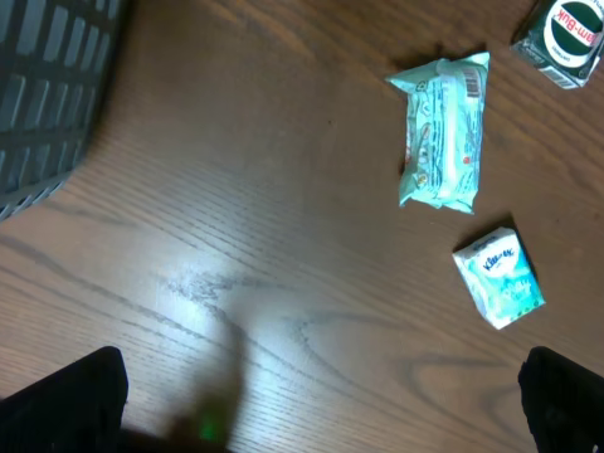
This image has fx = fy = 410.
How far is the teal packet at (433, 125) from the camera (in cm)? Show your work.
Real size ≈ 10.9 cm
Opposite edges: (427, 203), (439, 59)
Size in pixels = √((439 − 427)² + (203 − 59)²) = 144 px
Depth = focal length × real size ÷ size in pixels = 410 × 10.9 ÷ 144 = 31.0 cm
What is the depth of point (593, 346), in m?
0.400
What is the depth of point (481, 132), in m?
0.321
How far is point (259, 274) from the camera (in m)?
0.358
